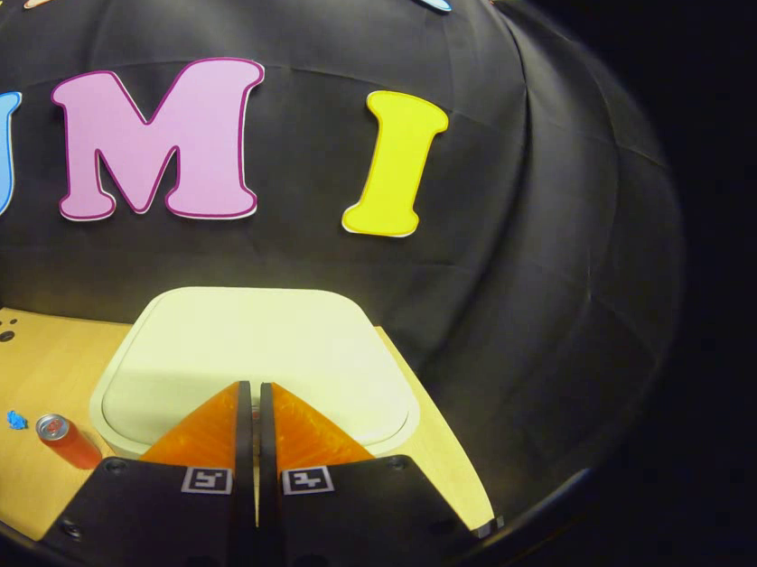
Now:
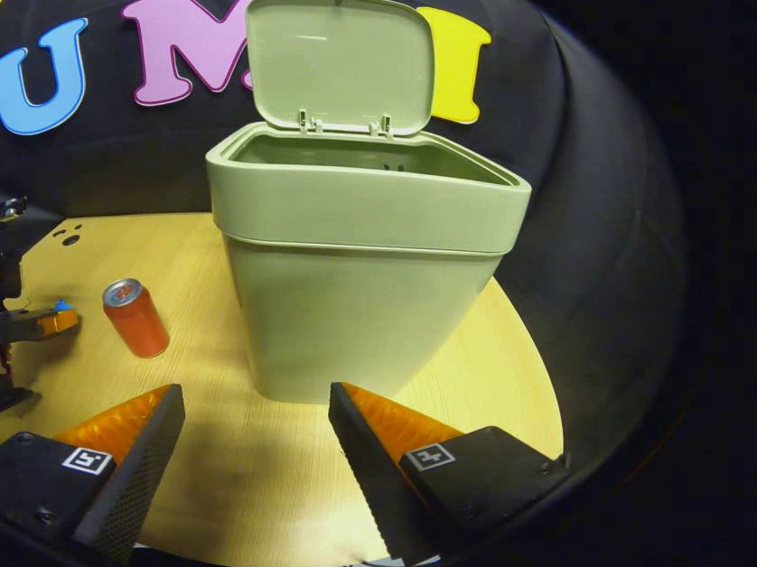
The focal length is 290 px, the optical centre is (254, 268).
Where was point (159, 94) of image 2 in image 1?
[83, 209]
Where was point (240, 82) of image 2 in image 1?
[164, 204]
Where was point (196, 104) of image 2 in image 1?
[120, 224]
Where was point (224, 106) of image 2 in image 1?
[148, 230]
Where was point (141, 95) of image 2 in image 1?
[65, 206]
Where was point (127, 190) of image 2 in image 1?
[57, 297]
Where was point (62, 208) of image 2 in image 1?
out of view
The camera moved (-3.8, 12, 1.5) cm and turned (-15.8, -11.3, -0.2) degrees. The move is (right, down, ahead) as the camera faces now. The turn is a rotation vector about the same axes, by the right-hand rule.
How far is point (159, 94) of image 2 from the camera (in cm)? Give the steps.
Same point in image 1: (83, 209)
Lens distortion: too large to triangulate
Estimated depth ≈ 42.1 cm
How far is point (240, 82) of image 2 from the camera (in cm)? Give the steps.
Same point in image 1: (164, 204)
Lens distortion: too large to triangulate
Estimated depth ≈ 39.8 cm
